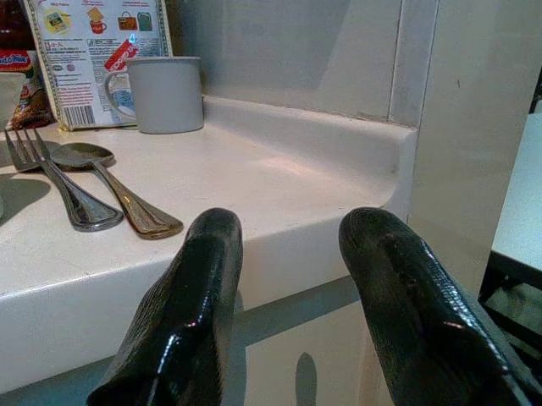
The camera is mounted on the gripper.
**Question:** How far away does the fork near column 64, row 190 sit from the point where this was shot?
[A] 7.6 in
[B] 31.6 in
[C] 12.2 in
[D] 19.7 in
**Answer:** A

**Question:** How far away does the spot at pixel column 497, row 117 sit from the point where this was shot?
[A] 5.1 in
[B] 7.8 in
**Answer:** B

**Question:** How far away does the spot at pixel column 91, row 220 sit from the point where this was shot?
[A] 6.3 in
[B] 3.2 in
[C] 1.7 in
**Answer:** A

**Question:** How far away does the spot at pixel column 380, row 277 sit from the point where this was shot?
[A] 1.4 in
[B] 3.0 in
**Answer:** B

